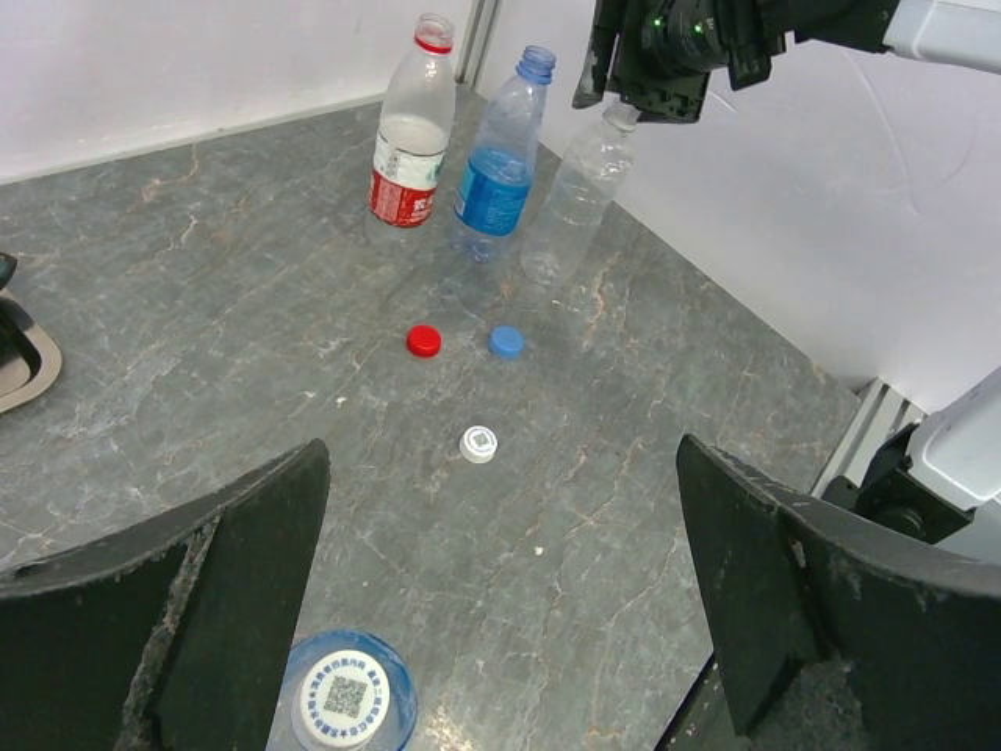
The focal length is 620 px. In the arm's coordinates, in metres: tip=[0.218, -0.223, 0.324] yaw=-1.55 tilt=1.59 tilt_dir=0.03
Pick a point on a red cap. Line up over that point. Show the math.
Red cap: at (423, 340)
Spot straight below the gripper: (361, 723)
Gap right in the picture ≈ 0.006 m
Gap up in the picture ≈ 0.312 m
Picture right, in the arm's axes = (cos(yaw), sin(yaw)) = (cos(-1.55), sin(-1.55)) = (0.021, -1.000)
Picture up, in the arm's axes = (-sin(yaw), cos(yaw)) = (1.000, 0.021)
Move = gap right · picture right + gap up · picture up = 0.006 · (0.021, -1.000) + 0.312 · (1.000, 0.021) = (0.312, 0.001) m
Target = tip + move = (0.218, -0.223) + (0.312, 0.001) = (0.530, -0.222) m
Distance to move = √(0.312² + 0.001²) = 0.312 m
Lined up already (within 0.02 m)? 0.312 ≥ 0.02, so no
